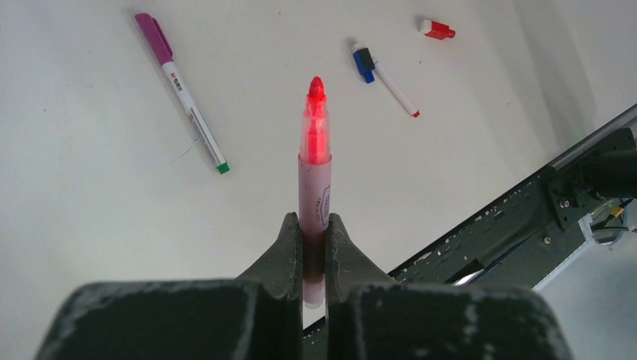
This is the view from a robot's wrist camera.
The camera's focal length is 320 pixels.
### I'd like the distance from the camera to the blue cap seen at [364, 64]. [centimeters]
Depth: 31.9cm.

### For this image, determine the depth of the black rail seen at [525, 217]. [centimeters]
I'd estimate 40.4cm.

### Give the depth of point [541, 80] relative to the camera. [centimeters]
Looks like 42.5cm.

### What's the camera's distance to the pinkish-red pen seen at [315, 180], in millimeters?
Around 102mm.

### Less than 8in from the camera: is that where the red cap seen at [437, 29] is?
No

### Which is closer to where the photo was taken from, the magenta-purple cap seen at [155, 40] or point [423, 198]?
The magenta-purple cap seen at [155, 40] is the nearer one.

